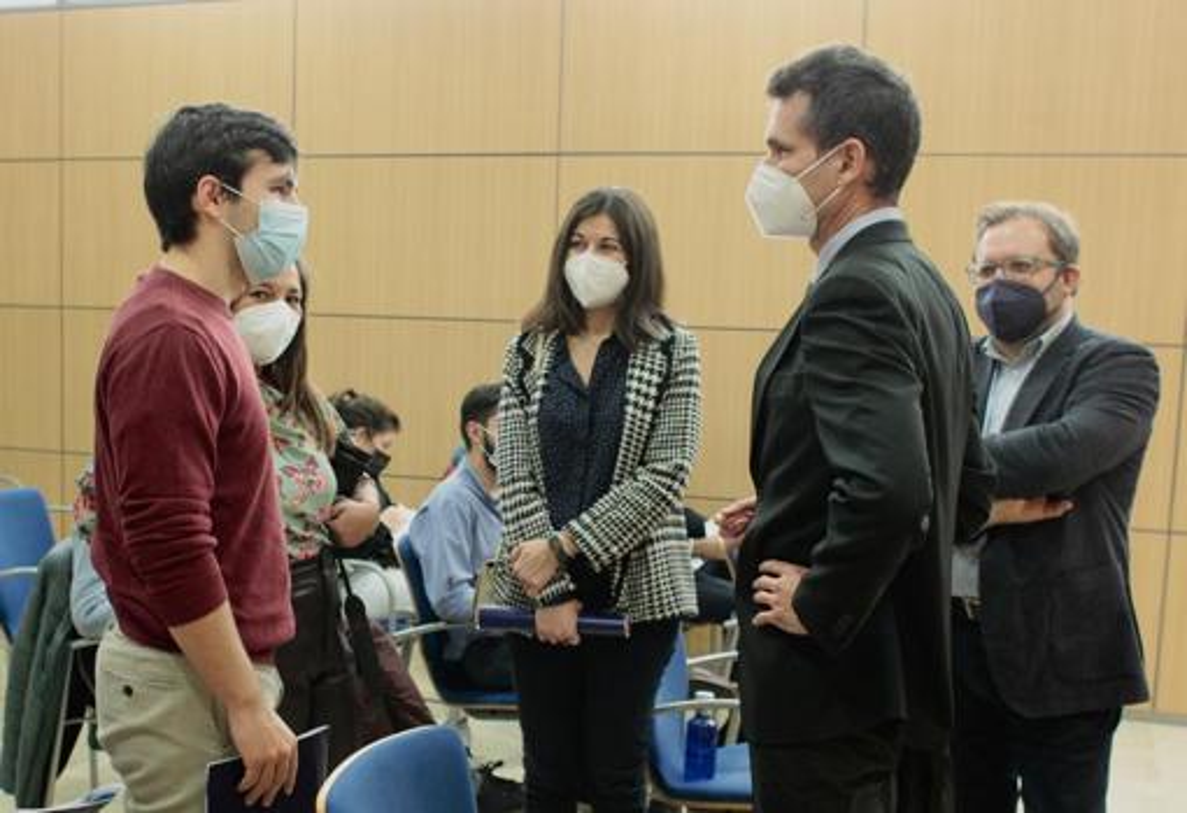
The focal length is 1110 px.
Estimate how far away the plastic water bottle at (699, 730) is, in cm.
238.5
